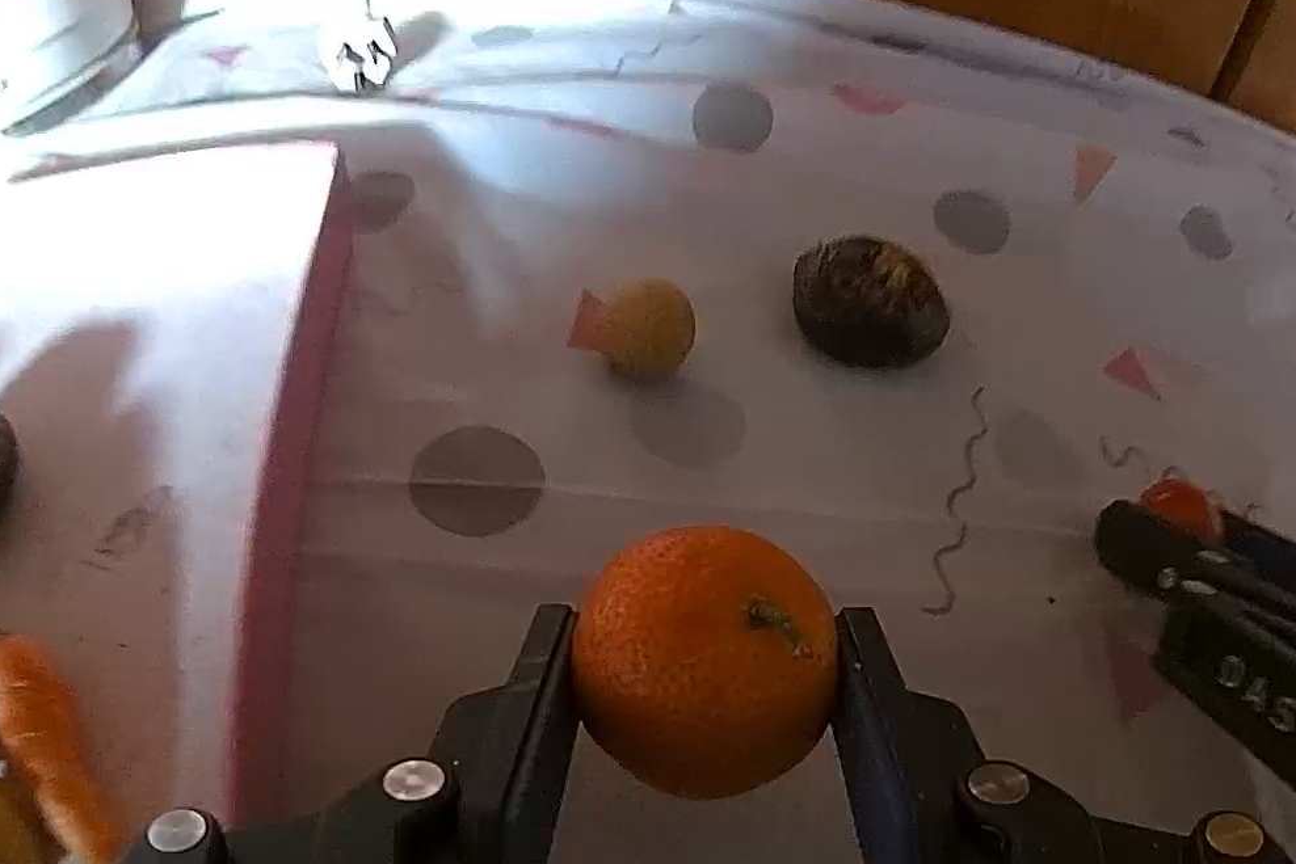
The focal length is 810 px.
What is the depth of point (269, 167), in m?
0.203
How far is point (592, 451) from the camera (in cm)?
18.8
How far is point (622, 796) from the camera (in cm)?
13.4
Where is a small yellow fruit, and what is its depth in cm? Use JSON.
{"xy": [646, 325], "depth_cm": 19.9}
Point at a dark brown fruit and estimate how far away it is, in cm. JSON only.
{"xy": [872, 308], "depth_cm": 22.0}
